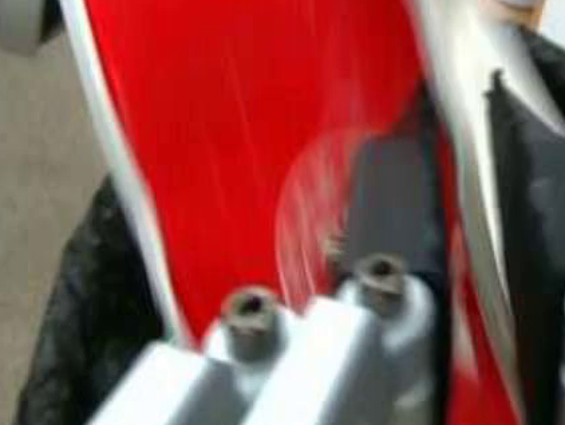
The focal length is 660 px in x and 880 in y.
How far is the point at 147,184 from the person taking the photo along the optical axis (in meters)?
0.166

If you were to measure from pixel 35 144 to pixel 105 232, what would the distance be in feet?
2.948

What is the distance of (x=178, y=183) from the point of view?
16.4 cm

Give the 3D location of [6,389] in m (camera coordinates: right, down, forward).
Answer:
(-0.284, 0.137, 0.779)

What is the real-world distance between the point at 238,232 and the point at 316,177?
0.069 ft

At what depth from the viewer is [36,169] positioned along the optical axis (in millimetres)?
1028

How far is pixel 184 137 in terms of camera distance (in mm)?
164

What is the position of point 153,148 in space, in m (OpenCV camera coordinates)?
(-0.030, -0.012, 0.165)

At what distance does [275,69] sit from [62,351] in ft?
0.303

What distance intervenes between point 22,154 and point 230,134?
0.954 metres

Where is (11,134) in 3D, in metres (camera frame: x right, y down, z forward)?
(-0.395, -0.091, 1.069)

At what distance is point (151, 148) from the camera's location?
0.165 meters

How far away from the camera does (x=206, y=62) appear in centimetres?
16.3

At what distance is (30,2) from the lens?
8.49 inches

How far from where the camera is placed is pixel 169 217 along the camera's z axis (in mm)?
164

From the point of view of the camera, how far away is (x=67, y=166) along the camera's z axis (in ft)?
3.426

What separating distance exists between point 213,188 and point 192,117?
1.4 centimetres
